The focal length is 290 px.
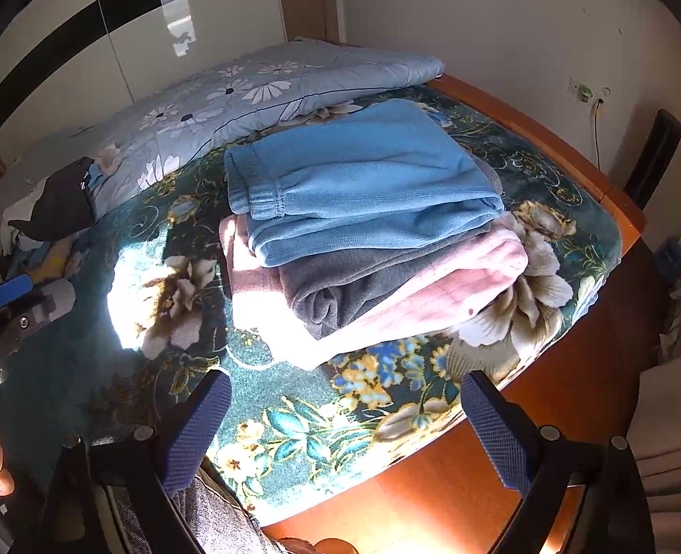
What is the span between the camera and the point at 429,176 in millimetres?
222

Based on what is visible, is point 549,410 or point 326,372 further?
point 549,410

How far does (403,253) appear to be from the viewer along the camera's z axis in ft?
0.770

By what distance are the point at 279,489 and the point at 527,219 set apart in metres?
0.475

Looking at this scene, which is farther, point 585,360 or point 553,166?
point 585,360

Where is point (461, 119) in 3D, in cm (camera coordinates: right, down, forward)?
(26.8, -35.7, 53.5)

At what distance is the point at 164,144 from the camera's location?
1.644 feet

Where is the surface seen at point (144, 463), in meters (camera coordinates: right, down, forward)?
(-0.050, 0.046, 0.048)

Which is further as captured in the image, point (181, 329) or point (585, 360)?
point (585, 360)

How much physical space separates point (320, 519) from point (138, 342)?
0.690m

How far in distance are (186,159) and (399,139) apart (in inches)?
18.47

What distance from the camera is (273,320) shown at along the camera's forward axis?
0.234 m

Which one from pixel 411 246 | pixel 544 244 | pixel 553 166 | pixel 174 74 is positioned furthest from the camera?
pixel 174 74

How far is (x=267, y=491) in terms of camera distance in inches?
8.70

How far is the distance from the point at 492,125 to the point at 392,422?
63.3 cm

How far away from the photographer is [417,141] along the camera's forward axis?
244mm

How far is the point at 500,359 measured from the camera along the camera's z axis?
0.270 meters

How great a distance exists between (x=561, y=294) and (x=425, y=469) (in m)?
0.641

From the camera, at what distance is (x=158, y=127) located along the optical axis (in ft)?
1.828

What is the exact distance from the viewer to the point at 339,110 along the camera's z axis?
0.581 m

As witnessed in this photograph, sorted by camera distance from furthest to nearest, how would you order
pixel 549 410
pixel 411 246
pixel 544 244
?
pixel 549 410 → pixel 544 244 → pixel 411 246

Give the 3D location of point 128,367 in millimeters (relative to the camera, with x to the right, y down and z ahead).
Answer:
(-281, 115, 290)

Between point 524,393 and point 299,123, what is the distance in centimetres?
102.6
